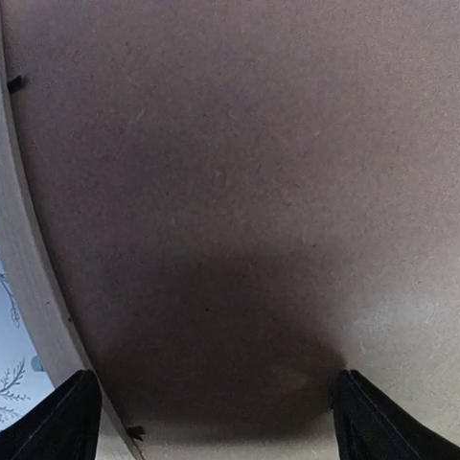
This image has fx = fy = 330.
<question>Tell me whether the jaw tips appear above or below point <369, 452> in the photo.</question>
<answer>Above.</answer>
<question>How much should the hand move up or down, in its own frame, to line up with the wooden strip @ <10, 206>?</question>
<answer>Up by 0.053 meters.</answer>
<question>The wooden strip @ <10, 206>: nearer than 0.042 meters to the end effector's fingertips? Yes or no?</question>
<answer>No.</answer>
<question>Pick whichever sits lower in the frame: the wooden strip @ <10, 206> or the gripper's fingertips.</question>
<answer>The gripper's fingertips.</answer>
